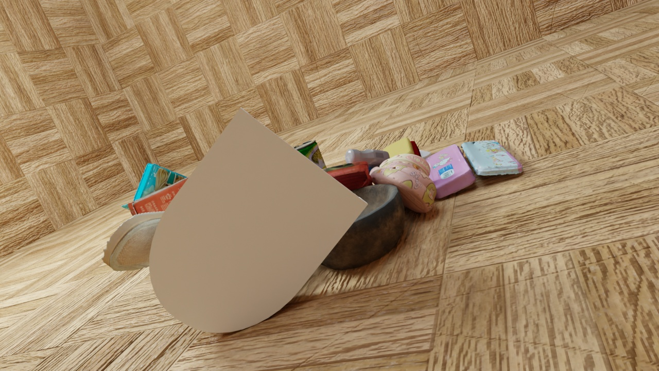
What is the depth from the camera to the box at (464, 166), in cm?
84.4
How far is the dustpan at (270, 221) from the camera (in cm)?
60.1
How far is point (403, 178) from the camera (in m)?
0.742
